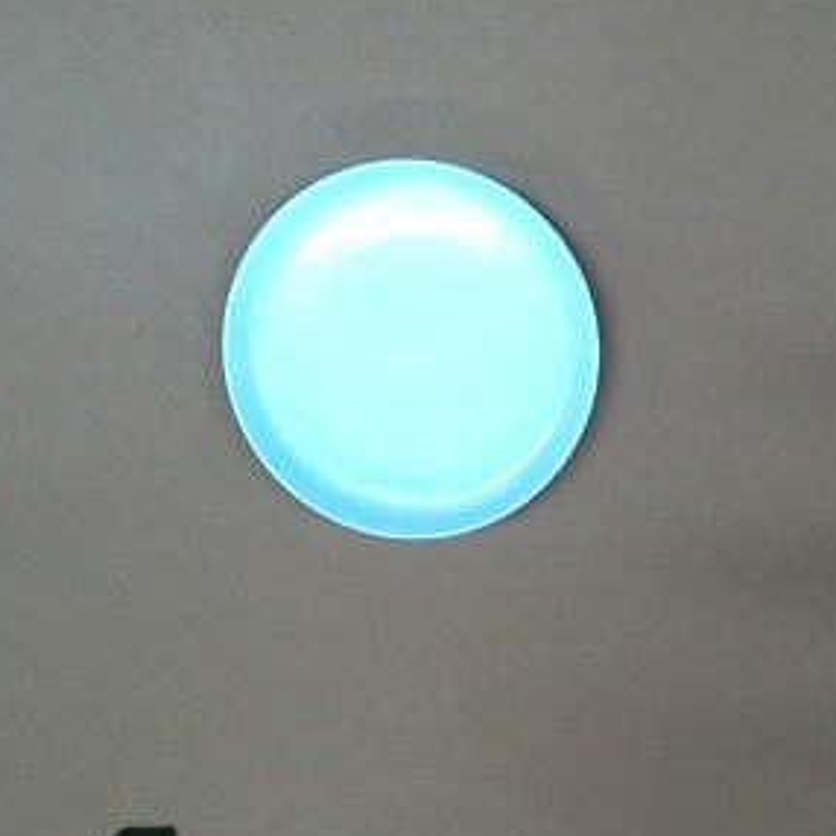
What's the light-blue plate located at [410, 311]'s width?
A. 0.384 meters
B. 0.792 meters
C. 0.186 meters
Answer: C.
